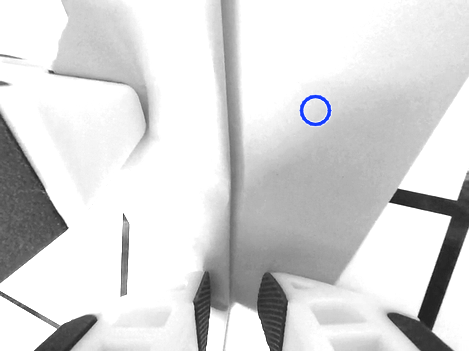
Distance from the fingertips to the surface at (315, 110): 58 mm.
